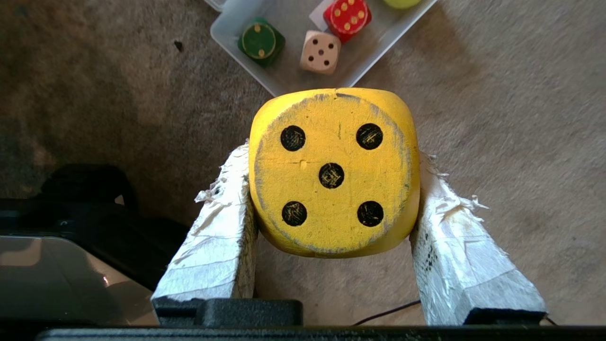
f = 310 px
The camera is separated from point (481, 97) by 451 millimetres.
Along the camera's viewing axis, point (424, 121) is 463 millimetres out.
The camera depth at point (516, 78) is 441 millimetres.
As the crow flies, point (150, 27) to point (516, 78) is 534 millimetres.
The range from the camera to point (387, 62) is 437 millimetres.
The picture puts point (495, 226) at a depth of 524 millimetres.
